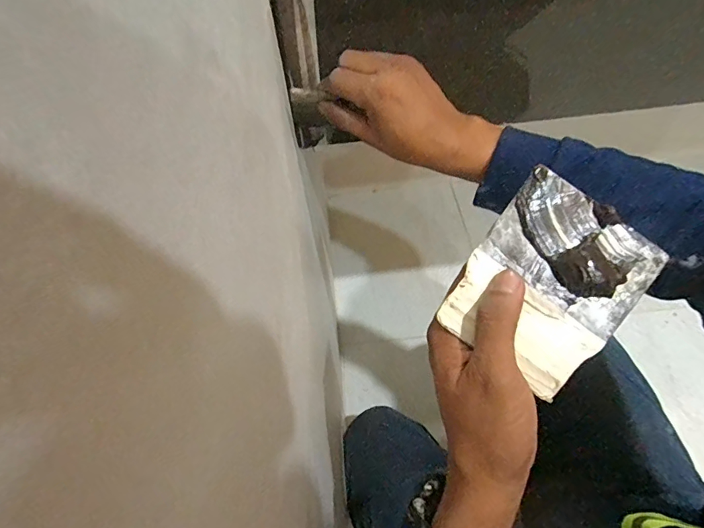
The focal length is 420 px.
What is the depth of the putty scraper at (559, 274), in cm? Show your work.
Opposite edges: (582, 191), (467, 344)
True size ≈ 10.9 cm
Apparent size = √((582 − 467)² + (344 − 191)²) = 191 px
Distance = focal length × true size / apparent size = 420 × 10.9 / 191 = 24.0 cm
